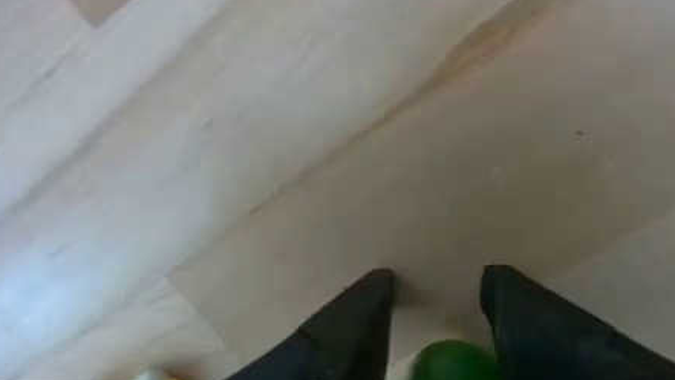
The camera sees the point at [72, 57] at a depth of 3.9 in.
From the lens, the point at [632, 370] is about 2.3 in away.
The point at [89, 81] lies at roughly 3.9 in from the camera.
